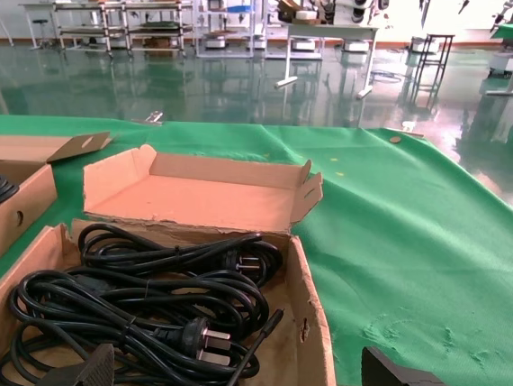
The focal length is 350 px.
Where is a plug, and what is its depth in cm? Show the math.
Pixel: (192, 339)
Endpoints: (187, 355), (205, 318)
Size in the image = sqrt((205 - 187)^2 + (355 - 318)^2) = 41 px
Actual size: about 2.8 cm
Distance = focal length * actual size / size in the image = 350 * 2.8 / 41 = 23.9 cm
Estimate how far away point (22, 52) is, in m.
5.10
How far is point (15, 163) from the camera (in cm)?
46.4
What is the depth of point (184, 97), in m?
3.34
